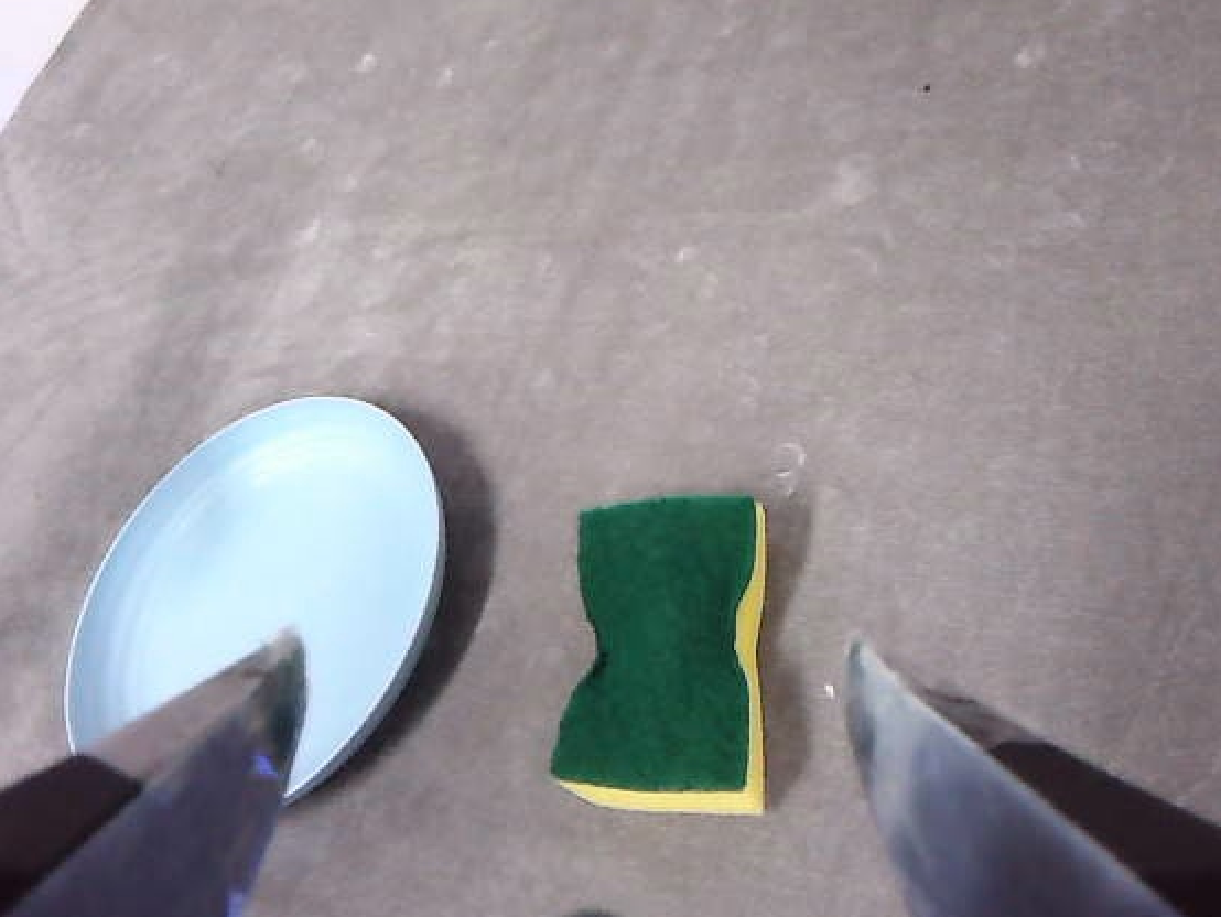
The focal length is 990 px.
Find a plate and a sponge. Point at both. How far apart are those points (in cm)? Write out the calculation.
Plate: at (298, 519), depth ~ 47.4 cm
Sponge: at (660, 726), depth ~ 31.6 cm
Difference in the image plane ~ 17.0 cm
Depth difference = 47.4 - 31.6 = 15.8 cm
Total distance = sqrt(difference in the image plane**2 + depth difference**2) = sqrt(17.0**2 + 15.8**2) = 23.2 cm
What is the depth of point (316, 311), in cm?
56.0
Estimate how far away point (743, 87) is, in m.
0.49
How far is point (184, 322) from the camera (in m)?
0.61
